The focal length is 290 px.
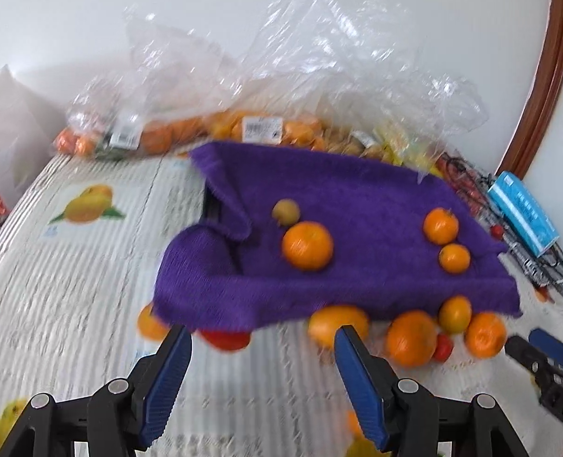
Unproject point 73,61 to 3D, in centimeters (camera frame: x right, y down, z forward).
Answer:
(-35.2, -30.9, 33.7)

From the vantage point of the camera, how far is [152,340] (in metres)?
0.169

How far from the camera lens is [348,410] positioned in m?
0.158

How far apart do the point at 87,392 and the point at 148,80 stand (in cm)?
29.8

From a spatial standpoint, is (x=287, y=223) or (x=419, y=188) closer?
(x=287, y=223)

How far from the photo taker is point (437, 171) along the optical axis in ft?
1.419

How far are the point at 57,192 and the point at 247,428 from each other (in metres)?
0.317

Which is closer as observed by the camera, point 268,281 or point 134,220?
point 268,281

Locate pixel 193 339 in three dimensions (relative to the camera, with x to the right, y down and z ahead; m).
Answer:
(-0.059, 0.075, 0.177)

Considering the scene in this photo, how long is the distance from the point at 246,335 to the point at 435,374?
15.8cm

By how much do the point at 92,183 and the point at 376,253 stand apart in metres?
0.324

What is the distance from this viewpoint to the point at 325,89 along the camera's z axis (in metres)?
0.335

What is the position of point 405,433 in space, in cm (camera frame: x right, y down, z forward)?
(3.2, 4.9, 5.2)

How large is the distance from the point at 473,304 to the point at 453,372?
77 millimetres

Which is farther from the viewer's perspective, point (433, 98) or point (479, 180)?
point (479, 180)

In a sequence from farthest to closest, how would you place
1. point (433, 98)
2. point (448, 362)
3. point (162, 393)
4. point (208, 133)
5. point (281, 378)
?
point (208, 133) → point (433, 98) → point (448, 362) → point (281, 378) → point (162, 393)

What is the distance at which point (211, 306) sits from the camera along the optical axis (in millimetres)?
175

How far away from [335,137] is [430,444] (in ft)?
1.310

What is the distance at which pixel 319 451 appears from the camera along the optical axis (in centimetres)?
13.4

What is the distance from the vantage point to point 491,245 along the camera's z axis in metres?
0.277

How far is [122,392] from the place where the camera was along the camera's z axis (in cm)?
6.2

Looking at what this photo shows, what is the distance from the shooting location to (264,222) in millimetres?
273

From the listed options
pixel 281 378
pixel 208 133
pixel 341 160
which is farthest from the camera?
pixel 208 133
